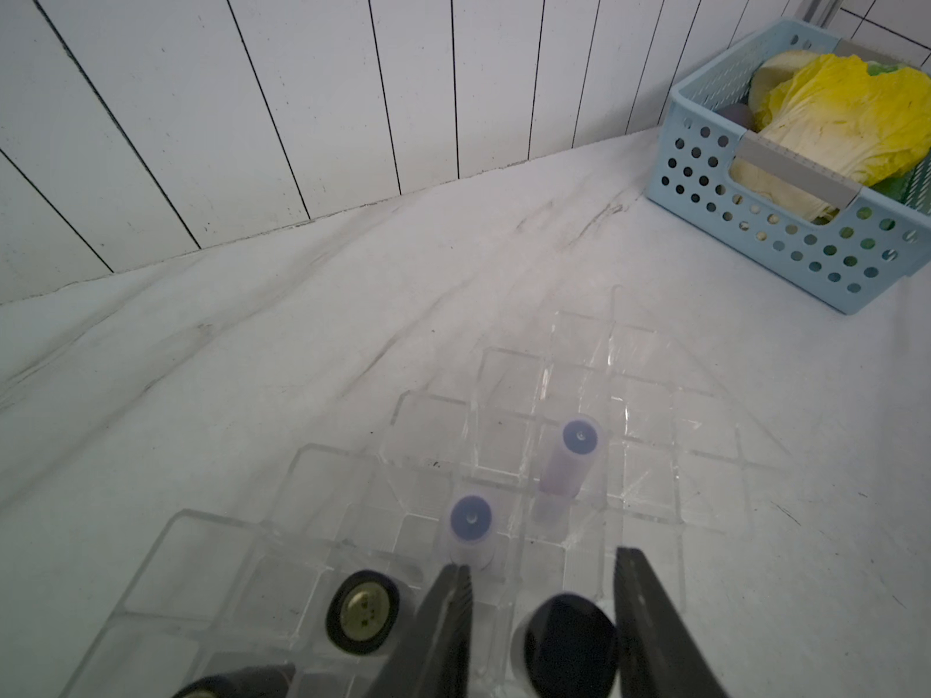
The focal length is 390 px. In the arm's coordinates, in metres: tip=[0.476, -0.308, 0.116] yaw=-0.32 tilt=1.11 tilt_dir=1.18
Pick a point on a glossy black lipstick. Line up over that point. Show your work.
Glossy black lipstick: at (568, 648)
Where the gripper would land: (492, 616)
Gap right in the image ≈ 0.008 m
Gap up in the image ≈ -0.014 m
Image right, in the arm's axes = (cos(yaw), sin(yaw)) = (cos(-0.32), sin(-0.32)) = (0.949, -0.315)
Image up, in the arm's axes = (-sin(yaw), cos(yaw)) = (0.315, 0.949)
Move = gap right · image right + gap up · image up = 0.008 · (0.949, -0.315) + (-0.014) · (0.315, 0.949) = (0.003, -0.016) m
Goal = tip + move = (0.476, -0.308) + (0.003, -0.016) = (0.479, -0.324) m
Length of the move = √(0.003² + (-0.016)²) = 0.016 m
Lined up to begin with (within 0.02 m)? 0.016 < 0.02, so yes
